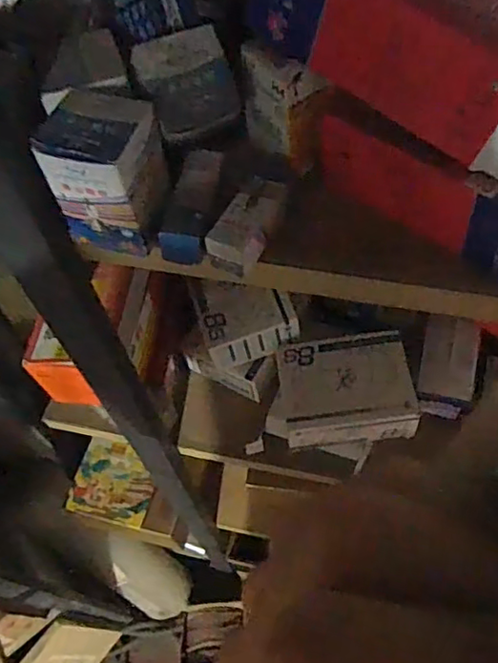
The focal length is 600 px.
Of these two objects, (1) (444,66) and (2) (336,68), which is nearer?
(1) (444,66)

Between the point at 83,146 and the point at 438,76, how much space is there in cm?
17.0

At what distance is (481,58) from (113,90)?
0.579 feet

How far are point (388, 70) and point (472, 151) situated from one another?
0.056 m

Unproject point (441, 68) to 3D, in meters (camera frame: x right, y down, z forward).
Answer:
(0.088, -0.121, 0.273)

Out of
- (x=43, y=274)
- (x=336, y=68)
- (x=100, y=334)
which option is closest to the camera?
(x=336, y=68)

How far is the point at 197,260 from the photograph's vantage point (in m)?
0.341

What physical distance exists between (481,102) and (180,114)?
153 millimetres

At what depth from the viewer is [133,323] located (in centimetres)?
57.9

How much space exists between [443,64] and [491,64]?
0.022 metres

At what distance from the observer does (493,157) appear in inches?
11.16

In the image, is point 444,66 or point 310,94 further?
point 310,94

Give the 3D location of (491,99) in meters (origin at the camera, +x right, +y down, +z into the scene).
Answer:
(0.109, -0.104, 0.266)

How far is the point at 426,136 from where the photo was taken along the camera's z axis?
294 millimetres

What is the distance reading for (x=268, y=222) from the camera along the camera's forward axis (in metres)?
0.337

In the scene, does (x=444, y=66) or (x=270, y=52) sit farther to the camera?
(x=270, y=52)

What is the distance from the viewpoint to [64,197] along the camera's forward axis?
1.043ft

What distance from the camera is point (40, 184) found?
1.040 feet

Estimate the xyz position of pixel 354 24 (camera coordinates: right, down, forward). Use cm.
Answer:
(5.0, -14.5, 28.1)

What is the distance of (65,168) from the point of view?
0.969 ft

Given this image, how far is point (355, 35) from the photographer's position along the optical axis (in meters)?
0.284

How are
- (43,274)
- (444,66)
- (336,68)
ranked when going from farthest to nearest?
(43,274), (336,68), (444,66)
